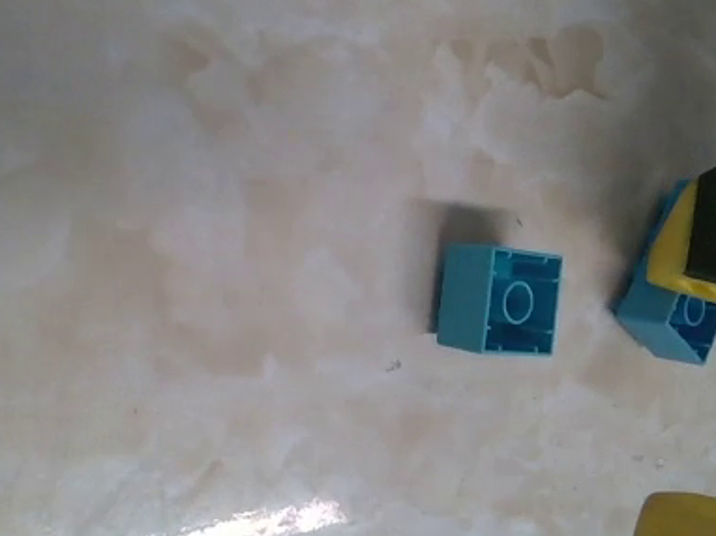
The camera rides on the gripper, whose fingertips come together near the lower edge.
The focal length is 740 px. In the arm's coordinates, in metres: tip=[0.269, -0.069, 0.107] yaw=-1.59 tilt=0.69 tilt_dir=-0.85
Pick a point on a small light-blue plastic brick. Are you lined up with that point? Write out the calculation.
Small light-blue plastic brick: at (499, 300)
Spot straight below the gripper: (57, 394)
Offset right in the image ≈ 0.126 m
Offset up in the image ≈ 0.019 m
Image right, in the arm's axes = (cos(yaw), sin(yaw)) = (cos(-1.59), sin(-1.59)) = (-0.019, -1.000)
Image up, in the arm's axes = (-sin(yaw), cos(yaw)) = (1.000, -0.019)
Move = offset right * image right + offset up * image up = 0.126 * (-0.019, -1.000) + 0.019 * (1.000, -0.019) = (0.017, -0.126) m
Goal = tip + move = (0.269, -0.069) + (0.017, -0.126) = (0.286, -0.195) m
Distance to move = sqrt(0.017^2 + (-0.126)^2) = 0.127 m
Lined up (within 0.02 m)? 0.127 >= 0.02, so no
